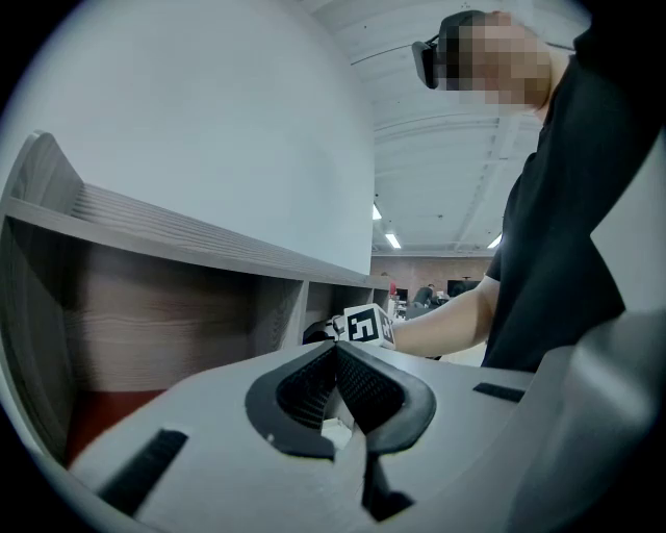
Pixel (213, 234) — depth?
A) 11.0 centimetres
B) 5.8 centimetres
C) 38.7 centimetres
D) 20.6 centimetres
D
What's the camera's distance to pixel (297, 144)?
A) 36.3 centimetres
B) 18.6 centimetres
A
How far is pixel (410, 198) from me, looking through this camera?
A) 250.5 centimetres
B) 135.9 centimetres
A
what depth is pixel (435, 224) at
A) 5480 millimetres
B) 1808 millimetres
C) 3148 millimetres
C
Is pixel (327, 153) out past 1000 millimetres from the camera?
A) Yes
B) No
B
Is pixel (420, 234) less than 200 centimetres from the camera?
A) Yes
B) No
B
